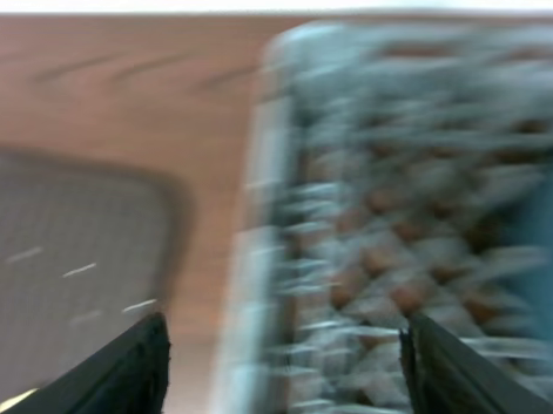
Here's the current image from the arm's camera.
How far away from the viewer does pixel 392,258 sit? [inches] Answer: 12 in.
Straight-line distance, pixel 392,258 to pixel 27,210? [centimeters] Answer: 35 cm.
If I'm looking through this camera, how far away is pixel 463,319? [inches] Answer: 11 in.
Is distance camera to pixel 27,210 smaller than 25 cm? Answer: No.
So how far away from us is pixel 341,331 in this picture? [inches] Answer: 11 in.
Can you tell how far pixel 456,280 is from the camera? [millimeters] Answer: 292 mm.
